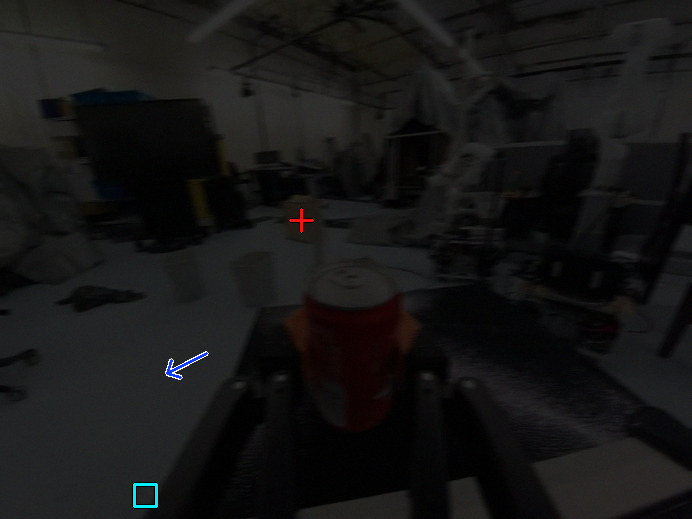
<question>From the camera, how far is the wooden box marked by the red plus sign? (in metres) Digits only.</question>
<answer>3.61</answer>
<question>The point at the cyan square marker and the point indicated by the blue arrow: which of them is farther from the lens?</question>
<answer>point indicated by the blue arrow</answer>
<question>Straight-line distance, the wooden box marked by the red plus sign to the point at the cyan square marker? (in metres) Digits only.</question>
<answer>3.11</answer>
